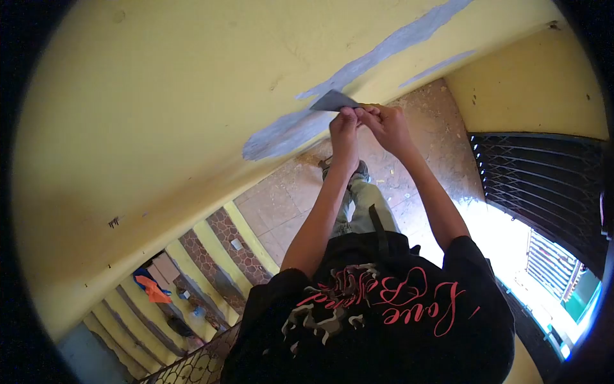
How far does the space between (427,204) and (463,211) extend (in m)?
2.072

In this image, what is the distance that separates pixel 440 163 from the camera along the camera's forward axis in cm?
167.2

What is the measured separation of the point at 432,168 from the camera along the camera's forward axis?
1724 mm

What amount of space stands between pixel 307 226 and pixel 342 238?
0.204m

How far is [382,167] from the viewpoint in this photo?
5.727 feet

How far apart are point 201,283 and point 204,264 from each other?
23.3 cm

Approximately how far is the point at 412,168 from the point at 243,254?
1897mm

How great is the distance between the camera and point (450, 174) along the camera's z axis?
167.8 cm

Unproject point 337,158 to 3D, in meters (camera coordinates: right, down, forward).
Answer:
(0.053, -0.058, 0.337)

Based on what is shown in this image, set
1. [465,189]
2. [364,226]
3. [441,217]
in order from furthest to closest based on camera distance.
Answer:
[465,189] → [364,226] → [441,217]

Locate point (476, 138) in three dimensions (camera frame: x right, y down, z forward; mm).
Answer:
(1896, -600, 1528)

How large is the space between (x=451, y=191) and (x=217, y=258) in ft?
8.891

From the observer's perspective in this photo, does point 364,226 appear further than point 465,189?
No

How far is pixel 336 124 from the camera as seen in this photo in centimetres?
33.0

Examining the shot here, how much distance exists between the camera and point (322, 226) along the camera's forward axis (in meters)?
0.359

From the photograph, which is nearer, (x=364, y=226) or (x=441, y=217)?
(x=441, y=217)

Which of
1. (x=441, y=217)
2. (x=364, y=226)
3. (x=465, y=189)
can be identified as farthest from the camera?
(x=465, y=189)

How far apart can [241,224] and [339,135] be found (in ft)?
6.186

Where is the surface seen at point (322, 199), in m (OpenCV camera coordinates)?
(0.027, 0.013, 0.356)

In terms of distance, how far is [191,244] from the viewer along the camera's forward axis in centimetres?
167.2

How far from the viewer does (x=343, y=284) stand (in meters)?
0.347

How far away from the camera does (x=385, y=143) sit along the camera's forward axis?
31.9 cm

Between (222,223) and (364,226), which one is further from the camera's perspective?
(222,223)
